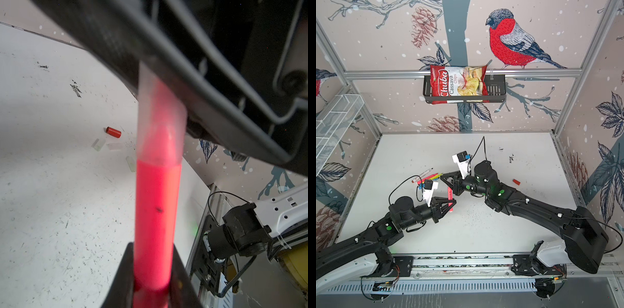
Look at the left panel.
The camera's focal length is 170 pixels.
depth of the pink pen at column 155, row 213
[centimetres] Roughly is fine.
Approx. 6 cm.
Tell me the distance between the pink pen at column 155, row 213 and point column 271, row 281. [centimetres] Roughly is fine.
Approx. 70 cm.
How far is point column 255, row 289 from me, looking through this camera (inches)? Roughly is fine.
Approx. 19 in.
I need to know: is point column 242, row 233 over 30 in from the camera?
Nope.
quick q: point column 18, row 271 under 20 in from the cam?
Yep.
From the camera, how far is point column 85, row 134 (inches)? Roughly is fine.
Approx. 15 in.
